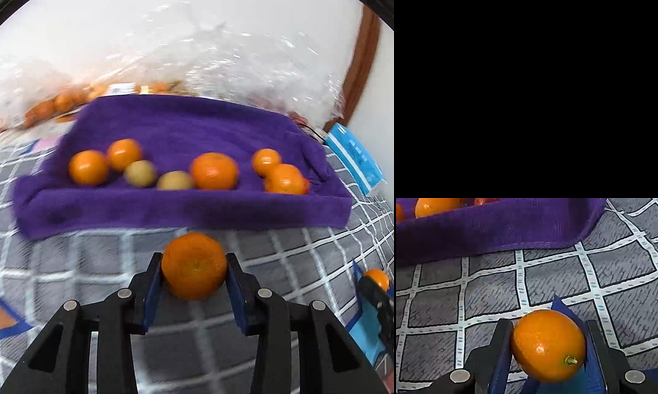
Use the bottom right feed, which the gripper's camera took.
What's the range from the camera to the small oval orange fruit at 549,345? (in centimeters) 9.7 centimeters
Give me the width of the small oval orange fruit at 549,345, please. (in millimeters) 28 millimeters
